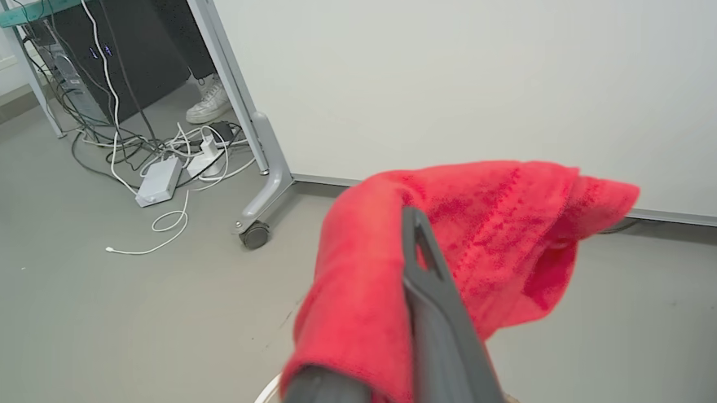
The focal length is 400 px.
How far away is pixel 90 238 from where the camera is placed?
3.666 feet

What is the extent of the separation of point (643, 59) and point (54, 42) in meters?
1.883

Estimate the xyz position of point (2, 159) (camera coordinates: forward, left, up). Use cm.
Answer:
(179.6, 152.9, 18.2)

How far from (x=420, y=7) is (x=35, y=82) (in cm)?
184.7

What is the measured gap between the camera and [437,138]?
0.734 m

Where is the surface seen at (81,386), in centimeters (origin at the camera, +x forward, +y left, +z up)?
(73.7, 49.1, -32.9)

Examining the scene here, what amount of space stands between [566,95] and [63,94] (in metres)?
1.937

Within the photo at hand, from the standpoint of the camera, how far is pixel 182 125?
1598 millimetres

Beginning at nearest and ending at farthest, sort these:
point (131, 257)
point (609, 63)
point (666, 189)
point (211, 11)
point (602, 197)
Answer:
point (602, 197), point (609, 63), point (666, 189), point (211, 11), point (131, 257)

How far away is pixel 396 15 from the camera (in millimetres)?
620

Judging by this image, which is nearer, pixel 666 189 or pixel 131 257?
pixel 666 189

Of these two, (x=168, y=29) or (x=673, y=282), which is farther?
(x=168, y=29)

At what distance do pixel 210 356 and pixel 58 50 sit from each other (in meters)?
1.471

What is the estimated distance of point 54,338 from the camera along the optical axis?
85.0 cm

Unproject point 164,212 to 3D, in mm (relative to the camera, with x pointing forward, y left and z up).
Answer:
(1132, 524, -29)

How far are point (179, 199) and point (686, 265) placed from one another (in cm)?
119.5

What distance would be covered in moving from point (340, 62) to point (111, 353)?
691 mm

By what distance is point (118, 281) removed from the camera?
94.4cm

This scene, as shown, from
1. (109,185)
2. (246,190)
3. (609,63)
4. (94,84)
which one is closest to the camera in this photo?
(609,63)

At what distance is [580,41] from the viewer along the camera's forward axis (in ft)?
1.708

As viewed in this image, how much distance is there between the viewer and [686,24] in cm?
45.0

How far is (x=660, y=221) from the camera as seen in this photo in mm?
697
